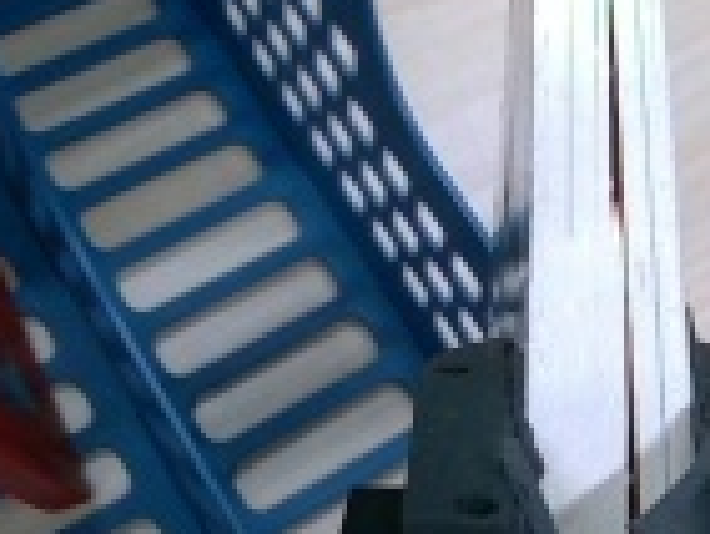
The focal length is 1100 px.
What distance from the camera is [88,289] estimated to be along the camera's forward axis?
0.27m

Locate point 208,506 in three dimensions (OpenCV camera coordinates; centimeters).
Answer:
(-3.6, 6.1, 27.8)

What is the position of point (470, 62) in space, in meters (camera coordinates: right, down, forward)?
(0.042, -0.071, 0.391)

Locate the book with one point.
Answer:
[586,153]

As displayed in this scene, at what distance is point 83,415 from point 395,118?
129 millimetres

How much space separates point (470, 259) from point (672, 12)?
0.18 m

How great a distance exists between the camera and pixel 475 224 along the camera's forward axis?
0.854ft

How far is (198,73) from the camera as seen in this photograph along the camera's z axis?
378 mm

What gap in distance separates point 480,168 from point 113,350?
13.9 centimetres

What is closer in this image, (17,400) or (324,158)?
(17,400)

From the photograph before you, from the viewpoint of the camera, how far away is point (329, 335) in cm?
33.9

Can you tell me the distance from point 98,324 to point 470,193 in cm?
12.9

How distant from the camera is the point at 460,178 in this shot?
1.211 feet

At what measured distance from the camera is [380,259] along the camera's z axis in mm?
332

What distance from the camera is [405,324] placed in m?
0.34

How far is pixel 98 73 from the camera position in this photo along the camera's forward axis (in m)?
0.38
